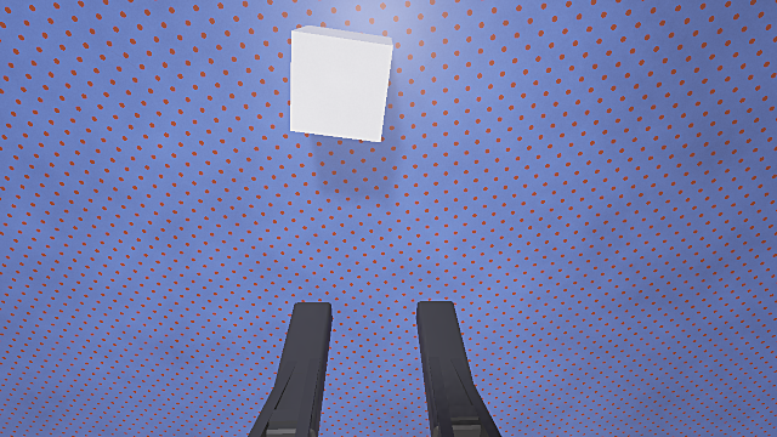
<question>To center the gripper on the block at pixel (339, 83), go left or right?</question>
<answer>left</answer>
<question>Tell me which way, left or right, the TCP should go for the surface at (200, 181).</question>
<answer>left</answer>
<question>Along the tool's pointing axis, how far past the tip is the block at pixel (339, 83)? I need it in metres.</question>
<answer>0.098</answer>
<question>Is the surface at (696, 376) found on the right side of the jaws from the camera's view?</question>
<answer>Yes</answer>
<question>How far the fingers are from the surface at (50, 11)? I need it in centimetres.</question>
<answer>21.8</answer>
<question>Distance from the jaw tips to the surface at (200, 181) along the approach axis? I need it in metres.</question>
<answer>0.139</answer>
